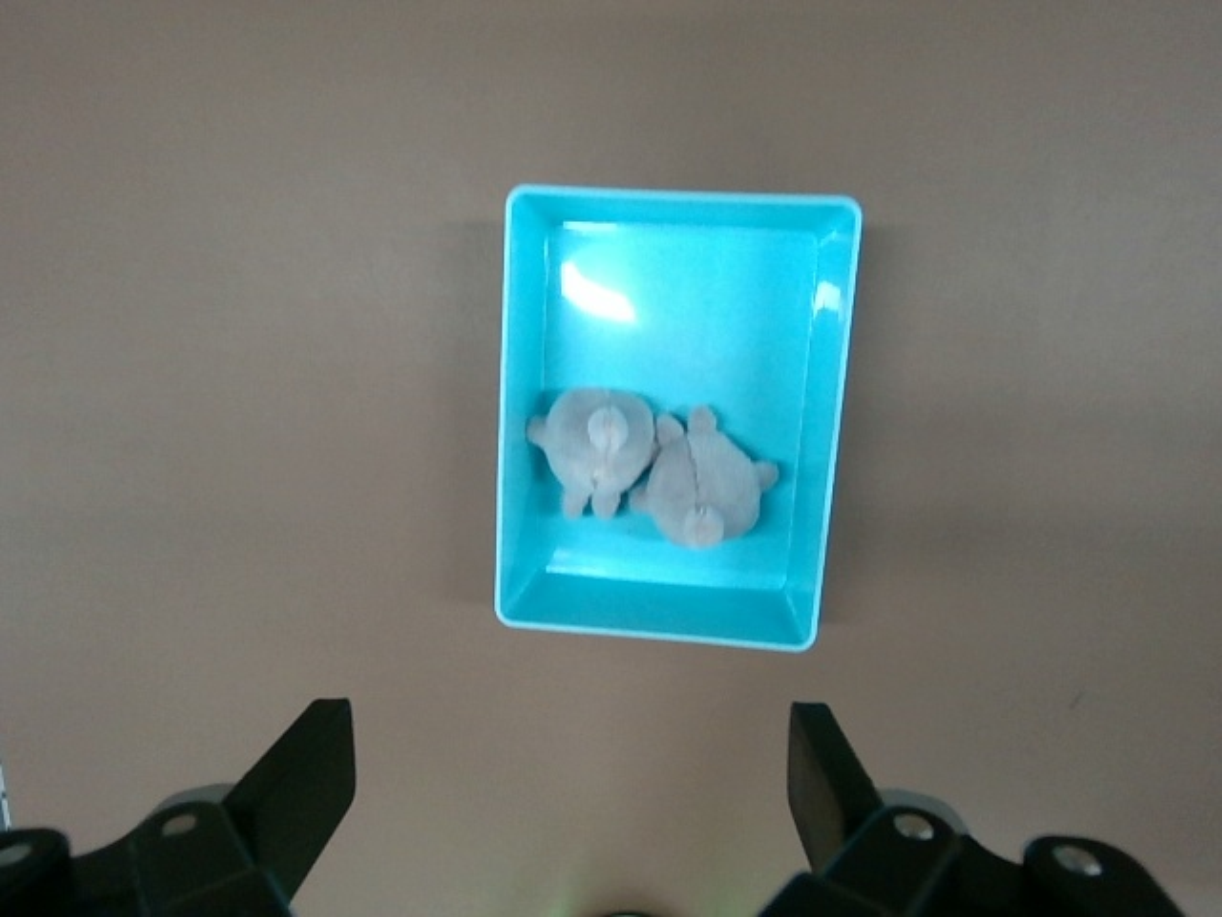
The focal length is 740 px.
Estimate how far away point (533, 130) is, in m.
0.593
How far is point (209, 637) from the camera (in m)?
0.704
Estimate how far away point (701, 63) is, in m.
0.572
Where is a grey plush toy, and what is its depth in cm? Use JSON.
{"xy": [701, 491], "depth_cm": 57.1}
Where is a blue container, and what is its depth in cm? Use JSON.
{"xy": [684, 300], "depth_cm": 60.8}
